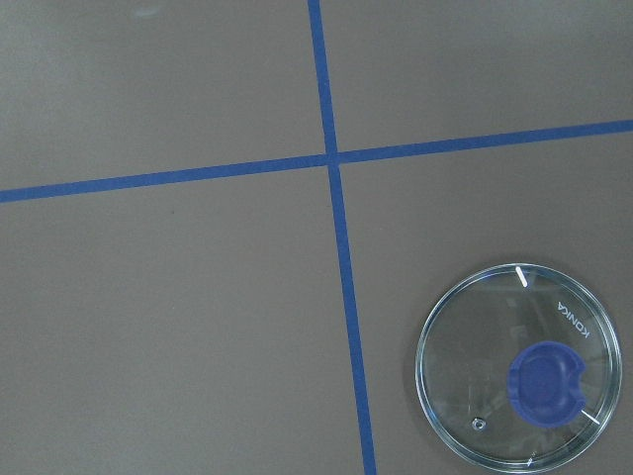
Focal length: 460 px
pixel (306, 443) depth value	38.8 centimeters
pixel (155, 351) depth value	38.8 centimeters
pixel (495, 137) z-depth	39.9 centimeters
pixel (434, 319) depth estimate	39.1 centimeters
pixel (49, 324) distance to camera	38.7 centimeters
